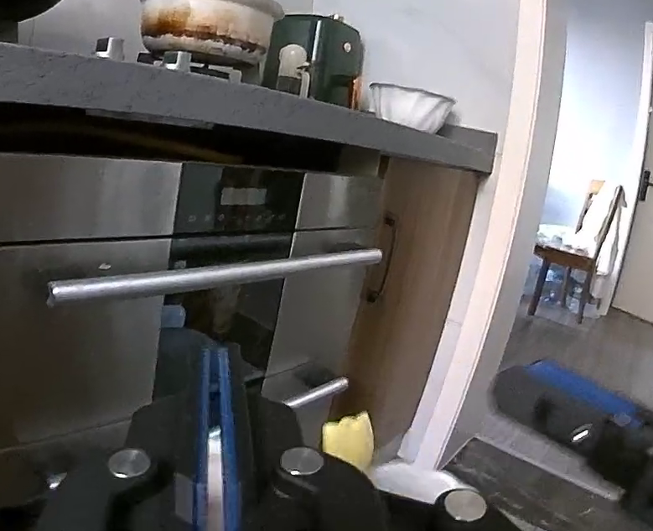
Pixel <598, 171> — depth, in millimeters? Roughly 3161 mm.
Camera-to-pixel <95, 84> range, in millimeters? Roughly 355 mm.
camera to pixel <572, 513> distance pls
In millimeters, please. Roughly 1184 mm.
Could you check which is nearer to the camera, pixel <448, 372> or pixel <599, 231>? Pixel <448, 372>.
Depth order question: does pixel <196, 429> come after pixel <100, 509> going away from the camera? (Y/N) Y.
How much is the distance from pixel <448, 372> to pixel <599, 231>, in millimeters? Roughly 2237 mm.
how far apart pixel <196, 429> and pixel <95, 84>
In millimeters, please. Roughly 353 mm.
